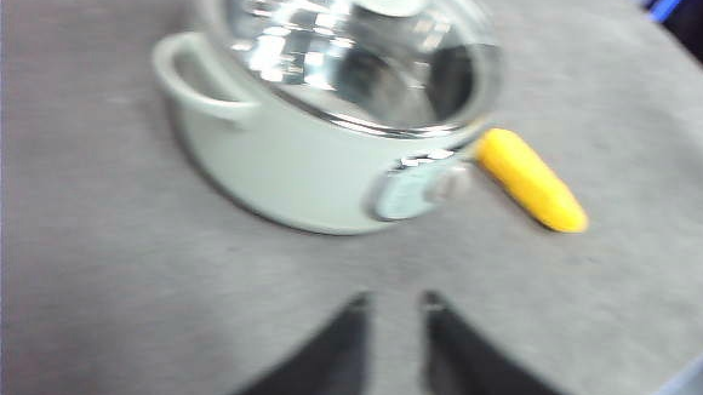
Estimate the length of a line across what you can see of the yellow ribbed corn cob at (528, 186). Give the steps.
Actual size ≈ 4.5 cm
Opposite edges: (516, 199), (548, 167)
Size in the image = √((548 − 516)² + (199 − 167)²) = 45 px
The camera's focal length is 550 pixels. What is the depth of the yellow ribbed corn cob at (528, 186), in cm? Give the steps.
Distance = focal length × actual size / size in the image = 550 × 4.5 / 45 = 55.0 cm
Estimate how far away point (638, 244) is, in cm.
58.5
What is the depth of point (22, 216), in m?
0.37
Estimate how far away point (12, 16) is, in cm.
47.4
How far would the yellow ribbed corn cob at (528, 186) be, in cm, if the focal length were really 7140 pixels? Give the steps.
Distance = focal length × actual size / size in the image = 7140 × 4.5 / 45 = 714.0 cm
